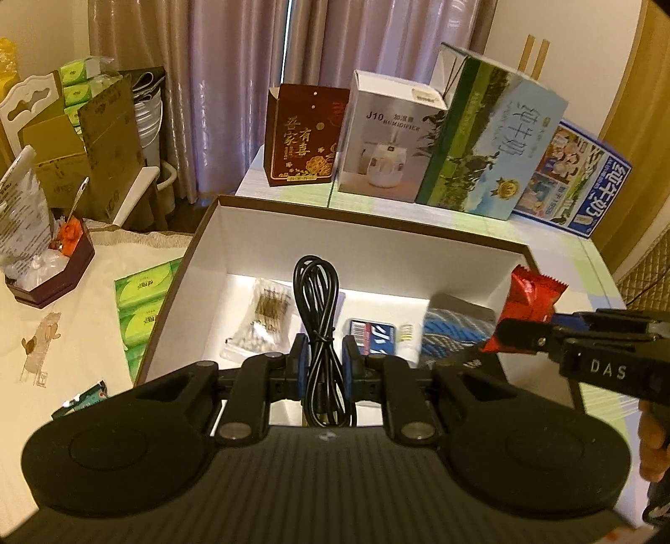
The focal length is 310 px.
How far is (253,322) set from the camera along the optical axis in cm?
29.9

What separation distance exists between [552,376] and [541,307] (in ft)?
0.389

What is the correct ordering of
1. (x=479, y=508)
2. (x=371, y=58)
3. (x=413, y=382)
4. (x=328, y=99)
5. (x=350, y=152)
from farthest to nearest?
(x=371, y=58), (x=350, y=152), (x=328, y=99), (x=413, y=382), (x=479, y=508)

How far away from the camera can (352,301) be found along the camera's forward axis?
0.364m

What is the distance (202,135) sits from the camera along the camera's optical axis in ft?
4.298

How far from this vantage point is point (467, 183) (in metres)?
0.481

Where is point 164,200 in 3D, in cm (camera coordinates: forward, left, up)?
(128.2, 75.3, 30.7)

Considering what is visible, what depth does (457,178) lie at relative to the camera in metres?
0.475

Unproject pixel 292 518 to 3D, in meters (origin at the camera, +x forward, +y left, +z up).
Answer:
(0.038, 0.006, -0.040)

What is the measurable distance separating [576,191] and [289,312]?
62.7cm

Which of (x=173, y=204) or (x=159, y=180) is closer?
(x=159, y=180)

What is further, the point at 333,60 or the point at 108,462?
the point at 333,60

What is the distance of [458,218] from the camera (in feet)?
1.700

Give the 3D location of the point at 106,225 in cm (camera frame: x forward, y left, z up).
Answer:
(74.8, 65.4, 12.2)

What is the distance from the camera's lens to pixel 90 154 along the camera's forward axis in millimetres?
618

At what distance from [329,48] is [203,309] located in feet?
3.900

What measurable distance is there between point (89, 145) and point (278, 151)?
605 millimetres

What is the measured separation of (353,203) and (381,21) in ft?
3.223

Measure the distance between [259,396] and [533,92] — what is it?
0.511 m

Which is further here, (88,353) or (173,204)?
(173,204)

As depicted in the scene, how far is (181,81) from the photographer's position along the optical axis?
3.392 feet

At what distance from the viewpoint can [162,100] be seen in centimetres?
104.2

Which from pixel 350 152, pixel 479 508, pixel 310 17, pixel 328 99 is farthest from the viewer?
pixel 310 17
